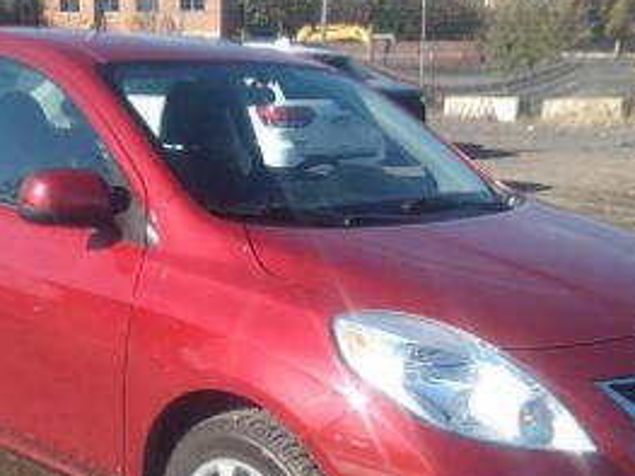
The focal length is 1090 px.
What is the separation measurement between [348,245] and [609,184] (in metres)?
12.1

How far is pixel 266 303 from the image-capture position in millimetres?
2829

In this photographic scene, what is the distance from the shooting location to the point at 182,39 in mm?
4301

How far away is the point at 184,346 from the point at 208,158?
745mm

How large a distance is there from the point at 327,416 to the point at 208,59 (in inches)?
69.5

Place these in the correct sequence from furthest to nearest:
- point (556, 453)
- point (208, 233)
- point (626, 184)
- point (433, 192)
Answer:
point (626, 184)
point (433, 192)
point (208, 233)
point (556, 453)

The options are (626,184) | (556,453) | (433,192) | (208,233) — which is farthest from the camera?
(626,184)

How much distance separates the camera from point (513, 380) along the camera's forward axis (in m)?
2.61

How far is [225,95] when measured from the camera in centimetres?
381

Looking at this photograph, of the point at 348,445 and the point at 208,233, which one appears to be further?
the point at 208,233

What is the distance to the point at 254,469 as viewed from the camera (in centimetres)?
278

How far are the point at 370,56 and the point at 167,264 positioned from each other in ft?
102

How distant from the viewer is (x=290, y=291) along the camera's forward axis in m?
2.83

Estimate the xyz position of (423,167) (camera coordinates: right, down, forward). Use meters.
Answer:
(0.38, -0.25, 3.98)

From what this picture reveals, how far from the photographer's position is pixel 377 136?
4.09 m

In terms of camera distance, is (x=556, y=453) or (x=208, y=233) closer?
(x=556, y=453)

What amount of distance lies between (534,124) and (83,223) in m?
25.2

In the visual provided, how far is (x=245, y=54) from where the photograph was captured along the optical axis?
4183mm

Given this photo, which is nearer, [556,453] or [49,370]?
[556,453]

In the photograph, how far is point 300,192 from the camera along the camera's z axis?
346cm

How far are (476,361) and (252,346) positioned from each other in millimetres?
574

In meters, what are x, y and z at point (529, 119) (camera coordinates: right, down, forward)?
(5.30, -2.92, 28.10)

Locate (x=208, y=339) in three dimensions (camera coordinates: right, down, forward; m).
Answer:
(-0.29, 0.27, 2.89)
